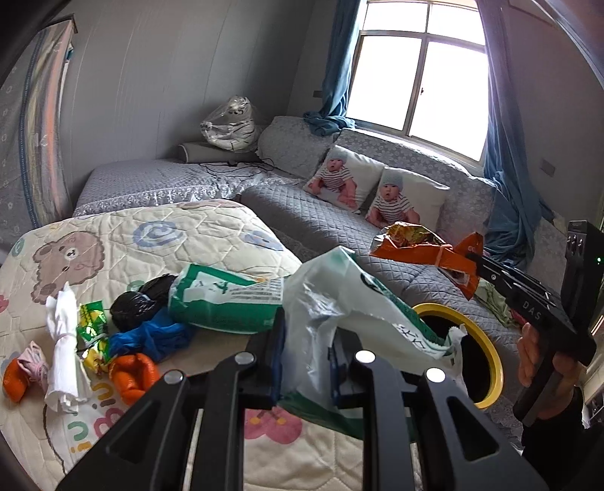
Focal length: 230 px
### When you look at this photo, can you tell me which of the two, the cartoon-print quilt at column 144, row 242 or the spot at column 283, row 167, is positioned farther away from the camera that took it?
spot at column 283, row 167

### Depth check: which is nearer the camera, the yellow-rimmed bin at column 487, row 363 or the spot at column 189, row 78?
yellow-rimmed bin at column 487, row 363

### Give the depth of the spot at column 329, row 317 relative to the camera. [centimetres]
9.9

### Estimate, in the real 3D scene, the distance from the yellow-rimmed bin at column 487, row 363 to the cartoon-print quilt at column 144, row 242. [centimetres]
76.5

### which of the spot at column 374, row 134 and the spot at column 181, row 349 does the camera see from farther away
spot at column 374, row 134

### If I'm looking through this camera, how far away is the spot at column 275, row 210, in centimetres?
107.4

